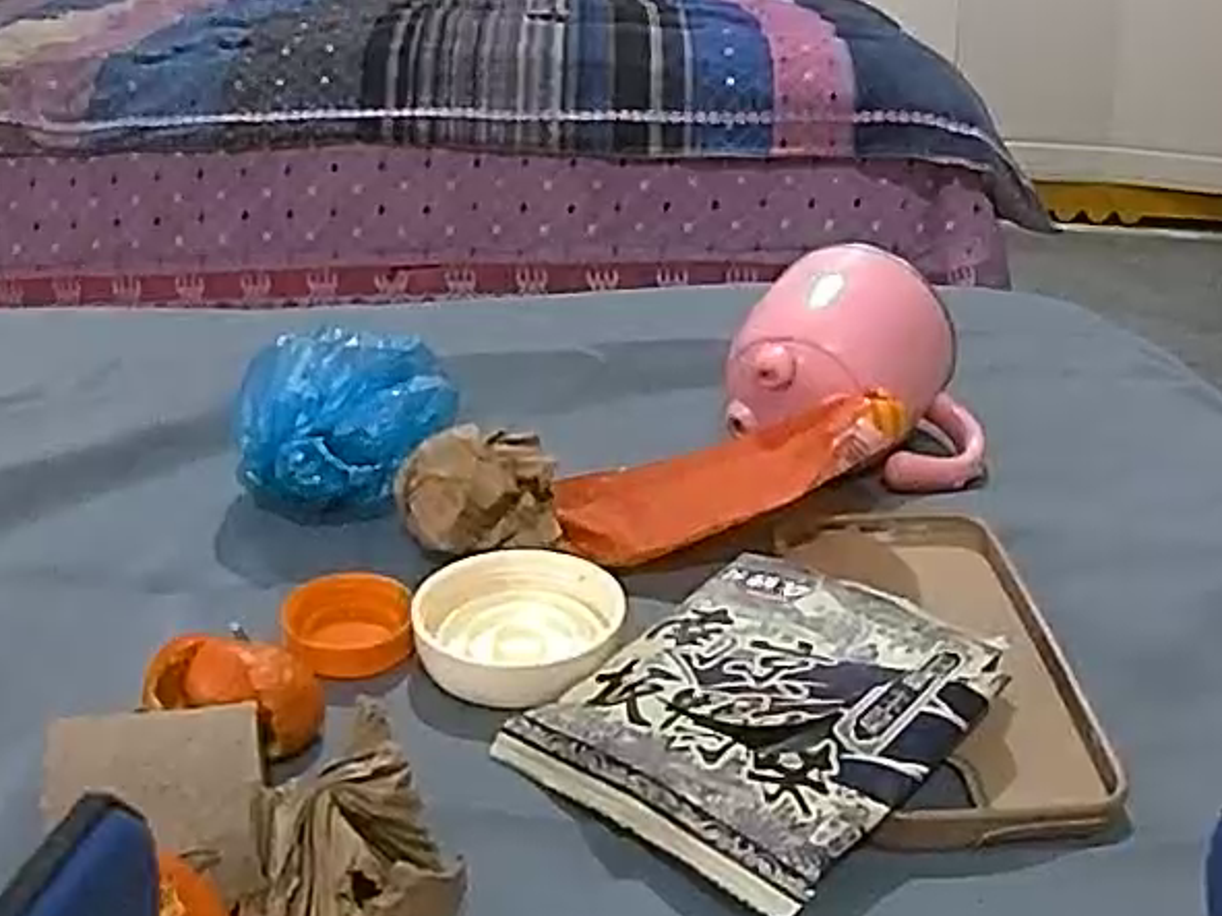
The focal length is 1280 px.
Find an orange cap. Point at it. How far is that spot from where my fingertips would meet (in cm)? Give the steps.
Where the fingertips would meet: at (685, 774), depth ≈ 12.9 cm
Orange cap: at (342, 623), depth ≈ 36.9 cm
Ahead = object depth - fingertip depth = 36.9 - 12.9 = 24.0 cm
Right of the fingertips ≈ -10.0 cm
Down from the fingertips ≈ 2.3 cm
Distance = sqrt(ahead^2 + right^2 + down^2) = sqrt(24.0^2 + (-10.0)^2 + 2.3^2) = 26.1 cm
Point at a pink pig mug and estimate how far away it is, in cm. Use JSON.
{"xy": [850, 350], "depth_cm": 45.1}
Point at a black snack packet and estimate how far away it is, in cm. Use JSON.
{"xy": [755, 733], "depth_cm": 29.6}
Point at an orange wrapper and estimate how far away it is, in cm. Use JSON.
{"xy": [714, 491], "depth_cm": 42.8}
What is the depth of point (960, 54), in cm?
264.5
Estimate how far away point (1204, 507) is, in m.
0.45
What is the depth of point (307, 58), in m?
1.32
